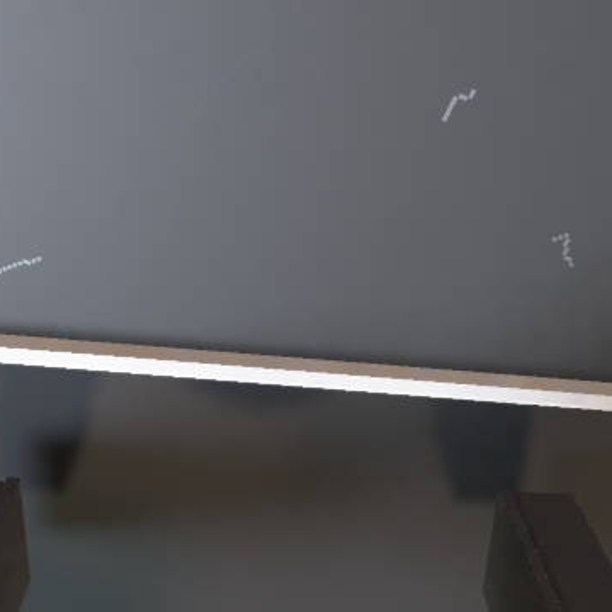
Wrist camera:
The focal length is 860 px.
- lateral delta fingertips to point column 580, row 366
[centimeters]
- right 5.7 centimeters
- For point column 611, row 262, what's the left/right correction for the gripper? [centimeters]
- right 5.9 centimeters
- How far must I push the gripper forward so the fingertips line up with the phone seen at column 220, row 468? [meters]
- 0.012 meters
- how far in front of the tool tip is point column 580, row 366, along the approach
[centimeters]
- 2.0 centimeters
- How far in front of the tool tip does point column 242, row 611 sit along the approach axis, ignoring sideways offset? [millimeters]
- 12 millimeters
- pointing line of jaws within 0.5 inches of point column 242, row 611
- no
